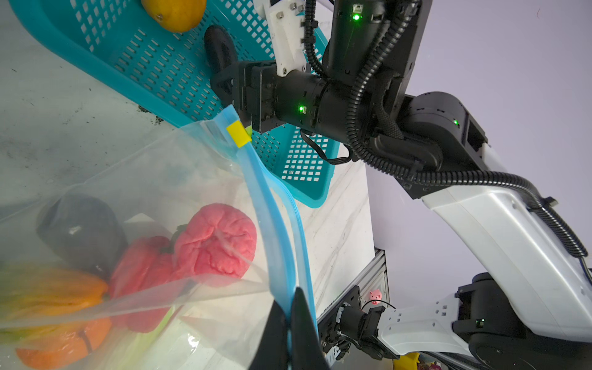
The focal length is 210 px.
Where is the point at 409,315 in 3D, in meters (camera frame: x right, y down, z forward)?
(0.223, 0.233, 0.390)

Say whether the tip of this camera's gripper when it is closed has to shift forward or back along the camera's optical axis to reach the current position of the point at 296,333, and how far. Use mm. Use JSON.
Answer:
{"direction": "back", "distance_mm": 26}

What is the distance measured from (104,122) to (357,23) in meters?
0.274

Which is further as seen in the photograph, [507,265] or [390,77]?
[507,265]

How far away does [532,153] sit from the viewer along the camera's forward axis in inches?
19.11

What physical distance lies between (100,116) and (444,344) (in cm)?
53.6

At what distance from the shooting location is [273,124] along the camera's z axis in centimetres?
25.4

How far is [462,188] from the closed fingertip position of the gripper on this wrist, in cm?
16.6

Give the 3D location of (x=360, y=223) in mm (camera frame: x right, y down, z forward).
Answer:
(219, 120, 652)

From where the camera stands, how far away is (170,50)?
28.0 centimetres

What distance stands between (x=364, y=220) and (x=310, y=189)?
0.390 metres

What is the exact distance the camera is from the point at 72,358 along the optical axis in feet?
0.586

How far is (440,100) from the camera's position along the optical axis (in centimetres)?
18.0

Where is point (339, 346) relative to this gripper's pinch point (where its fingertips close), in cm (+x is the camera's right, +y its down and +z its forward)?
(12.4, 34.1, 43.7)

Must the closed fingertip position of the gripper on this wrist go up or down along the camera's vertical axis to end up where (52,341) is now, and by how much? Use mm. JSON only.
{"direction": "down", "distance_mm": 70}

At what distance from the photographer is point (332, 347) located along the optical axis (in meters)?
0.515

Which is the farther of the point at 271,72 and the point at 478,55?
the point at 478,55

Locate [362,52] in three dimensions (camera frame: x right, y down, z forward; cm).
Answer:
(5.7, -9.6, 16.5)

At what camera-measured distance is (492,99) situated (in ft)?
1.665

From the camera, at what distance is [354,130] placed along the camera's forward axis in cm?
18.5

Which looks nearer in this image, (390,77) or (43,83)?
(390,77)

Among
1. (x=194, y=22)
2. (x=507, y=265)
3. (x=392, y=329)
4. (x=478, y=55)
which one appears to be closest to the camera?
(x=507, y=265)

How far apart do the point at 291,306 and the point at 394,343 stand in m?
0.456

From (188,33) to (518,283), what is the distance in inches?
18.43

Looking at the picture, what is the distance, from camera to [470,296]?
295mm

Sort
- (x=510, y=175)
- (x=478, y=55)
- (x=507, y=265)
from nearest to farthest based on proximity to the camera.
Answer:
(x=510, y=175), (x=507, y=265), (x=478, y=55)

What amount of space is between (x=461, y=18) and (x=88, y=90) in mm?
763
